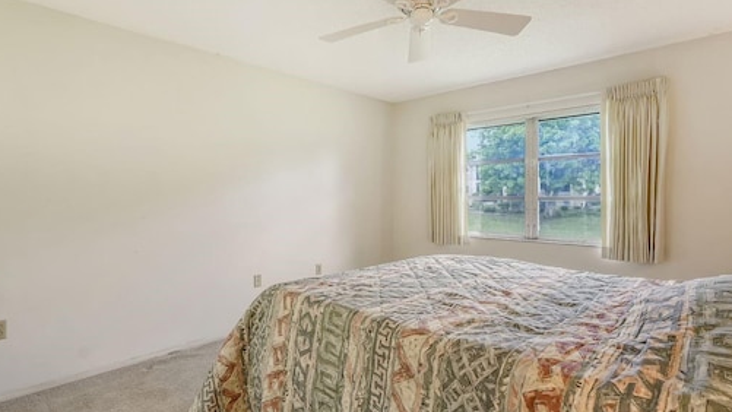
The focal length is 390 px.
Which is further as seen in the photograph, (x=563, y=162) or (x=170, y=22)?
(x=563, y=162)

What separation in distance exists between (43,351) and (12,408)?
1.11ft

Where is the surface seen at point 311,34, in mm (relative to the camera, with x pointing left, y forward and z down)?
(395, 2851, -1245)

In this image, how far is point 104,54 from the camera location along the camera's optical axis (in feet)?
8.69

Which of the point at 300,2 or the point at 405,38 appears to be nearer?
the point at 300,2

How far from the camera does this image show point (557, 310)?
1.55 m

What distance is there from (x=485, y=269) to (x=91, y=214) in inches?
103

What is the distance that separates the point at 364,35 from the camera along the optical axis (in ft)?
9.44

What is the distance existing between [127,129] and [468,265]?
255cm

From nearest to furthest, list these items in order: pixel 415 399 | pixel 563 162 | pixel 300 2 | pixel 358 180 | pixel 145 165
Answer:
pixel 415 399 < pixel 300 2 < pixel 145 165 < pixel 563 162 < pixel 358 180

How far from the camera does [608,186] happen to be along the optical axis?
3385 millimetres

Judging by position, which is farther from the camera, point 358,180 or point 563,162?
point 358,180

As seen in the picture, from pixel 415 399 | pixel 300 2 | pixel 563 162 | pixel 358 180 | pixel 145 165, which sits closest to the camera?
pixel 415 399

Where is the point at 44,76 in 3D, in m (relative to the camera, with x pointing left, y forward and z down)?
(2.01, 2.40, -0.81)

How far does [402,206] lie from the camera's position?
16.0 ft

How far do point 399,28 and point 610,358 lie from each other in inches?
95.3

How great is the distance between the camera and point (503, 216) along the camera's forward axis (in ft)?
13.6

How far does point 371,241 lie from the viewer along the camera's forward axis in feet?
15.4

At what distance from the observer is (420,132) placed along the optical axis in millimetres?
4685

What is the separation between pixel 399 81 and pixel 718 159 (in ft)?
8.73

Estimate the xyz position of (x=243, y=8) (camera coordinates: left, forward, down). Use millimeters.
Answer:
(772, 2453, -1241)

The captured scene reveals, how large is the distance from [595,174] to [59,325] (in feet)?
14.2

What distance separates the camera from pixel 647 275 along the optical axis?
322cm
